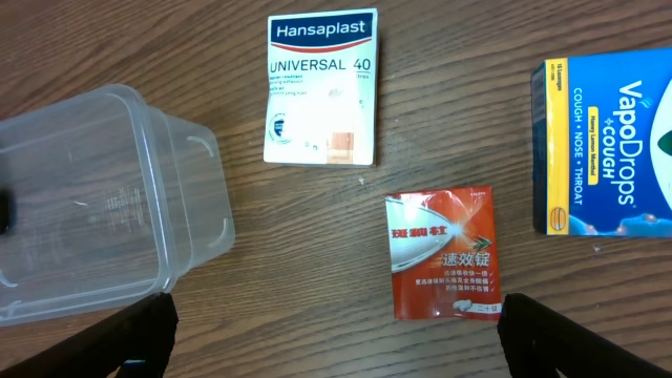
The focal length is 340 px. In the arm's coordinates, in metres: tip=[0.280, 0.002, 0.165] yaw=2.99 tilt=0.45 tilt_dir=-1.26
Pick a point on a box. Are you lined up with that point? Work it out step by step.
Box: pixel (601, 93)
Spot straight below the gripper: (382, 226)
Offset right in the image ≈ 0.134 m
Offset up in the image ≈ 0.089 m
Image right, in the arm's axes = (cos(yaw), sin(yaw)) = (cos(2.99), sin(2.99)) = (-0.989, 0.151)
Image up, in the arm's axes = (-sin(yaw), cos(yaw)) = (-0.151, -0.989)
Move = offset right × image right + offset up × image up = 0.134 × (-0.989, 0.151) + 0.089 × (-0.151, -0.989) = (-0.146, -0.068) m
Goal = tip + move = (0.280, 0.002) + (-0.146, -0.068) = (0.134, -0.066) m
Distance to move = √((-0.146)² + (-0.068)²) = 0.161 m
Lined up (within 0.02 m)? 0.161 ≥ 0.02, so no
